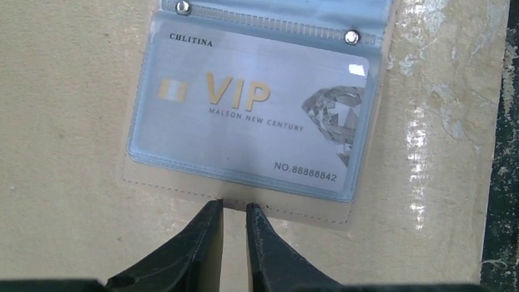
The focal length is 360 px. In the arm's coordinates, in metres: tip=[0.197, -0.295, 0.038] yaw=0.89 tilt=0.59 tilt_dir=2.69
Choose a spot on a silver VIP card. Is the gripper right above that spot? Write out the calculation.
Silver VIP card: pixel (255, 103)
Going straight down, the gripper lands at: (239, 195)
Offset right in the picture ~ 0.007 m
Offset up in the picture ~ 0.042 m
Picture right, in the arm's axes = (cos(yaw), sin(yaw)) = (cos(0.89), sin(0.89)) = (0.629, 0.777)
Picture up, in the arm's axes = (-sin(yaw), cos(yaw)) = (-0.777, 0.629)
Move = offset right * picture right + offset up * picture up = 0.007 * (0.629, 0.777) + 0.042 * (-0.777, 0.629) = (-0.028, 0.032) m
New position = tip + move = (0.197, -0.295) + (-0.028, 0.032) = (0.169, -0.263) m
Length of the move = sqrt((-0.028)**2 + 0.032**2) = 0.043 m
Lined up (within 0.02 m)? 0.043 >= 0.02, so no
